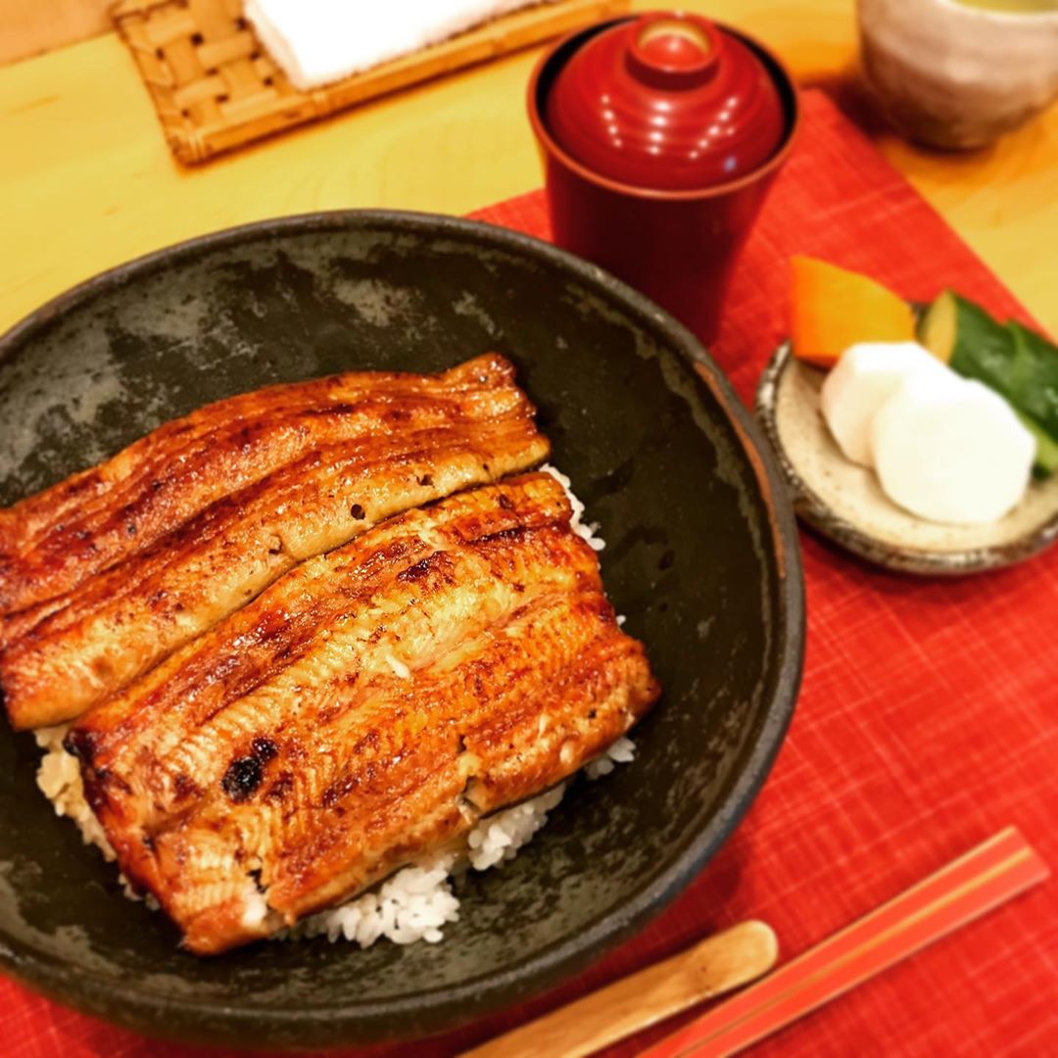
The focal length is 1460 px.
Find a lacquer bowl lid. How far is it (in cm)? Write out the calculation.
Position in the image: (666, 105)
Edge pixels: (548, 96), (783, 114)
Apparent size = √((783 - 548)² + (114 - 96)²) = 236 px
Actual size ≈ 6.3 cm
Depth = focal length × actual size / apparent size = 1460 × 6.3 / 236 = 39.0 cm
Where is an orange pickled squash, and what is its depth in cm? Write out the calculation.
Position in the image: (841, 312)
Edge pixels: (791, 302), (914, 324)
Apparent size = √((914 - 791)² + (324 - 302)²) = 125 px
Actual size ≈ 3.8 cm
Depth = focal length × actual size / apparent size = 1460 × 3.8 / 125 = 44.4 cm
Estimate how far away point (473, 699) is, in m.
0.325
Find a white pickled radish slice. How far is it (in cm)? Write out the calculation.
Position in the image: (951, 450)
Edge pixels: (877, 413), (1023, 488)
Apparent size = √((1023 - 877)² + (488 - 413)²) = 164 px
Actual size ≈ 4.6 cm
Depth = focal length × actual size / apparent size = 1460 × 4.6 / 164 = 41.0 cm
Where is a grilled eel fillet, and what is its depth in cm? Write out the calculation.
Position in the image: (362, 711)
Edge pixels: (118, 855), (596, 580)
Apparent size = √((596 - 118)² + (855 - 580)²) = 551 px
Actual size ≈ 12.2 cm
Depth = focal length × actual size / apparent size = 1460 × 12.2 / 551 = 32.3 cm
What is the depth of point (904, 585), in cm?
41.3
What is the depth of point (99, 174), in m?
0.490
